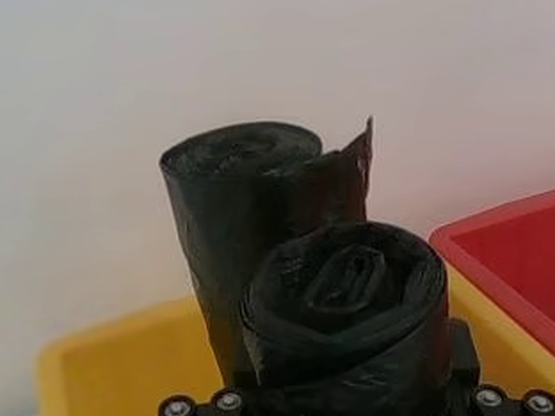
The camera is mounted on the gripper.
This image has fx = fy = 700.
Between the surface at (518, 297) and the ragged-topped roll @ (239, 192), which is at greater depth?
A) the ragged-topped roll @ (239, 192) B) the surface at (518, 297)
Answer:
B
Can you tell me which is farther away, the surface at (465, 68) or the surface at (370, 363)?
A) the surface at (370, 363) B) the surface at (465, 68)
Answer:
B
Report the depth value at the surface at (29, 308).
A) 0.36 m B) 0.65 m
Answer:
A
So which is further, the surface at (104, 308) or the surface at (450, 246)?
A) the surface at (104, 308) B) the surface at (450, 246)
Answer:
A
